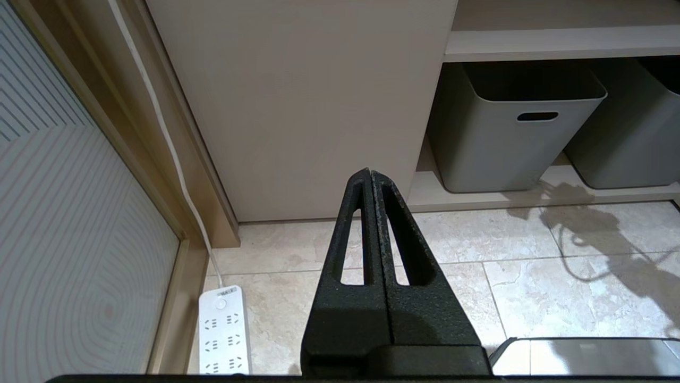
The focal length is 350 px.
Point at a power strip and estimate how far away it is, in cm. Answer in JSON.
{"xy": [223, 321], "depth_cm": 69.0}
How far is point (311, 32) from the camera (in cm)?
46.9
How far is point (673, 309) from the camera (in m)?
0.730
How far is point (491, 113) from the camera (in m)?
0.651
